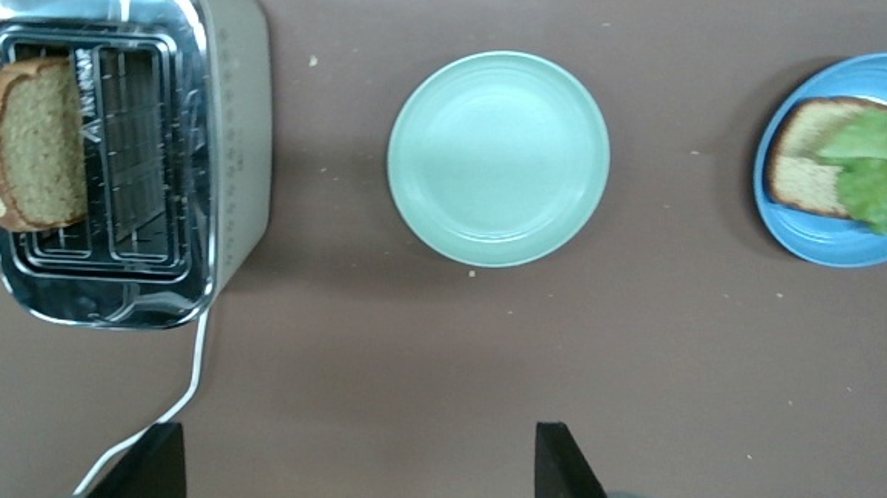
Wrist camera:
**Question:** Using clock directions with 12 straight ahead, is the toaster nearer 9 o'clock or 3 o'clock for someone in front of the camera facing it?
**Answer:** 3 o'clock

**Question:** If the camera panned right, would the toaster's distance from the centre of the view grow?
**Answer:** yes

